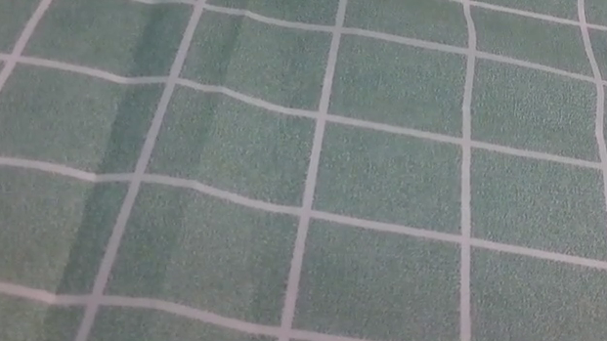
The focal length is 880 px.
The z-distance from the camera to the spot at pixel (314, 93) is 28.3 centimeters.
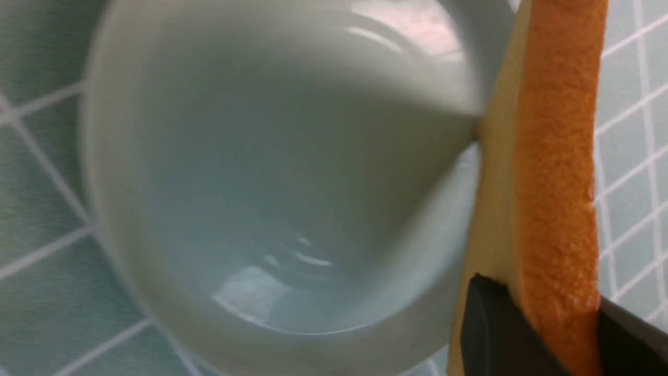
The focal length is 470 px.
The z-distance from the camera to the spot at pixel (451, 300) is 21.5 centimeters.
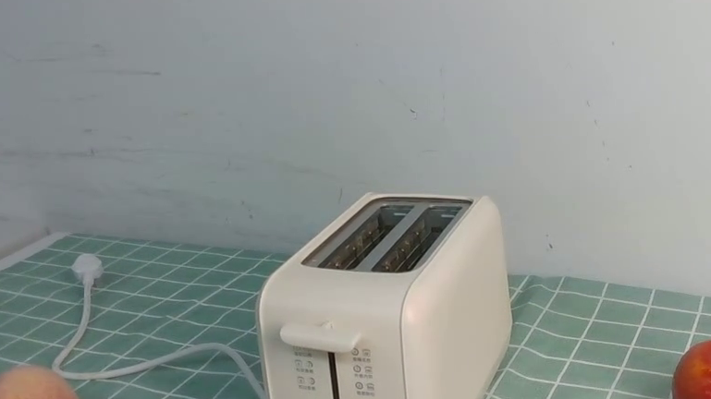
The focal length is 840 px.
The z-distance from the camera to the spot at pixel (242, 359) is 83.8 centimeters.
